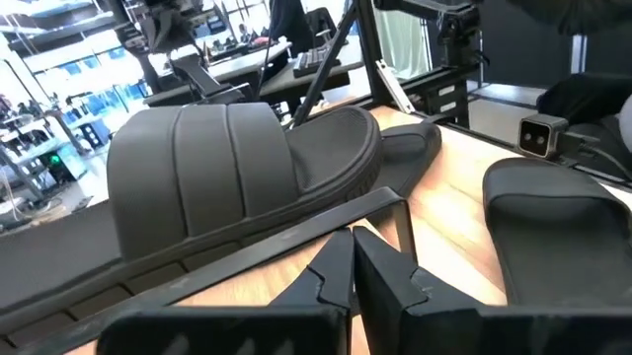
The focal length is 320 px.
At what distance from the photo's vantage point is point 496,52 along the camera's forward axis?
302.0cm

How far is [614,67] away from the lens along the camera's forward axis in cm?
218.4

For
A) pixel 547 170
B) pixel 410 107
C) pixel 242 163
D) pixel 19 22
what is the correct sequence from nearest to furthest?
pixel 242 163, pixel 547 170, pixel 410 107, pixel 19 22

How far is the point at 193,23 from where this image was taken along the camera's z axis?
0.500m

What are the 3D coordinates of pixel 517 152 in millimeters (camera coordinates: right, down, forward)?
(276, -40, 441)

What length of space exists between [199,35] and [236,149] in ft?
1.480

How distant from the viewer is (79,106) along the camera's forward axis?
4317 millimetres

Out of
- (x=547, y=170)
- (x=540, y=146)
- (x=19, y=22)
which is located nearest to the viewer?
(x=547, y=170)

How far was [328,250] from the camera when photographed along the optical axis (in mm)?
83

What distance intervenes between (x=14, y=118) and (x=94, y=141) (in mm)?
847

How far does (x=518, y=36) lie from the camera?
2.745 meters

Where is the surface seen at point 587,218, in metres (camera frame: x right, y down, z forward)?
(0.212, 0.030, 0.250)

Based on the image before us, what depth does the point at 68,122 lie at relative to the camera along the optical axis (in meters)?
4.305

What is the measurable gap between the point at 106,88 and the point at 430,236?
5.205 meters

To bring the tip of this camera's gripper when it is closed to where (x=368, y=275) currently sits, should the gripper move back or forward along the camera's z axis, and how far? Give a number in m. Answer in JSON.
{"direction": "back", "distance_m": 0.030}

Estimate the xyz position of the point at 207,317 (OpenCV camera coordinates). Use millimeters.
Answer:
(-12, 15, 35)

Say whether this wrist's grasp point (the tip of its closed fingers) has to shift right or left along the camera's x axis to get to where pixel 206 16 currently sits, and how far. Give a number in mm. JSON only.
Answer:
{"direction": "left", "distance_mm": 186}

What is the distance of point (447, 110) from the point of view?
840 mm

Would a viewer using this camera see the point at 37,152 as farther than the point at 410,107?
Yes

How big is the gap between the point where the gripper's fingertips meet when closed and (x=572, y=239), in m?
0.240

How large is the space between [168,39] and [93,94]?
487.2 centimetres

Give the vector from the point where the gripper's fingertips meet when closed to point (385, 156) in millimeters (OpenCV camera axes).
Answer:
(91, -56, 375)

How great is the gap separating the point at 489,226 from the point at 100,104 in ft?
17.403

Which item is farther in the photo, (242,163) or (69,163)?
(69,163)

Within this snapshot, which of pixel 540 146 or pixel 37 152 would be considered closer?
pixel 540 146

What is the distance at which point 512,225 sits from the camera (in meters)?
0.272

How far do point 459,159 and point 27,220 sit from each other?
4138 mm
